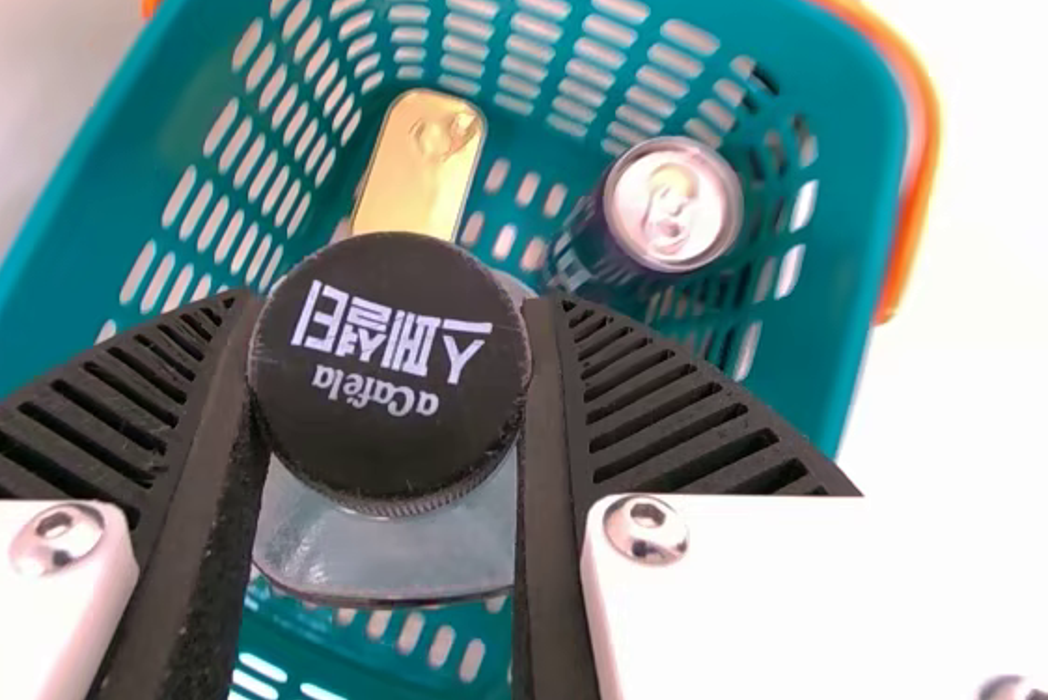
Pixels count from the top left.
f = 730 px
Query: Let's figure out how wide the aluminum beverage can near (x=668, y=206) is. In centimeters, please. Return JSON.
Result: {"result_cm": 5.2}
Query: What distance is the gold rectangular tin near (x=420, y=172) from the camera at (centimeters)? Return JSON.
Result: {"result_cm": 39.4}
